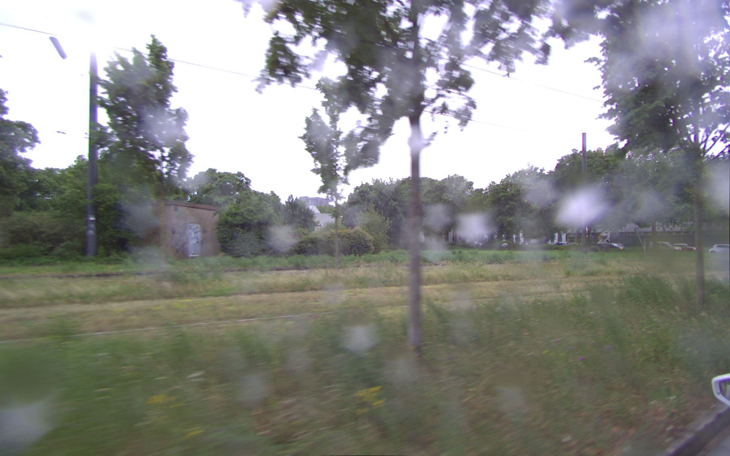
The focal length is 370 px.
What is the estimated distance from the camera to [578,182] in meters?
42.6

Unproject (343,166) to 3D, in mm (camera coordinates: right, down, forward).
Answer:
(-947, -2366, 14268)

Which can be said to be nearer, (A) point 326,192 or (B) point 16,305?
(B) point 16,305

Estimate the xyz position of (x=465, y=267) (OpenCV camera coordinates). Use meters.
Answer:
(4.02, 1.47, 15.47)

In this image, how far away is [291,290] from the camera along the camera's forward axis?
10.4 meters

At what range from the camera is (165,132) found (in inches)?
447

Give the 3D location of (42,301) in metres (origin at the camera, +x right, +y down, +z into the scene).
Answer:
(-7.29, 1.51, 8.39)

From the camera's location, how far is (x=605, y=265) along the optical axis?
1833 centimetres

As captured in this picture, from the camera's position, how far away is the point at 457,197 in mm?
45261

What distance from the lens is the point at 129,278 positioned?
10552 mm

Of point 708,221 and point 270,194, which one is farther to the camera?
point 708,221

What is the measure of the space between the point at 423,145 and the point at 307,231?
78.9 feet

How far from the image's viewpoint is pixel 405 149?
3622 millimetres

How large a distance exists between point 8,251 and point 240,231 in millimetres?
10652

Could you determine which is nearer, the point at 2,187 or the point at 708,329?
the point at 708,329

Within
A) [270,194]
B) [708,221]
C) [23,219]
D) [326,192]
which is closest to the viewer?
[326,192]

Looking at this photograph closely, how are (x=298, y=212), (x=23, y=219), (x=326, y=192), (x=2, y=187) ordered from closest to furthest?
(x=326, y=192)
(x=23, y=219)
(x=2, y=187)
(x=298, y=212)

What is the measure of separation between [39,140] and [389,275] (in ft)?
81.8

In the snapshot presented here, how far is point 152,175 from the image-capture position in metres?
11.2

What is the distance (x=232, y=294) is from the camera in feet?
32.0

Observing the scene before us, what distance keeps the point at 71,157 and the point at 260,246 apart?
63567mm

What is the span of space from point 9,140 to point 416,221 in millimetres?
26574

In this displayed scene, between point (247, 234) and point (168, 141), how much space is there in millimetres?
12428
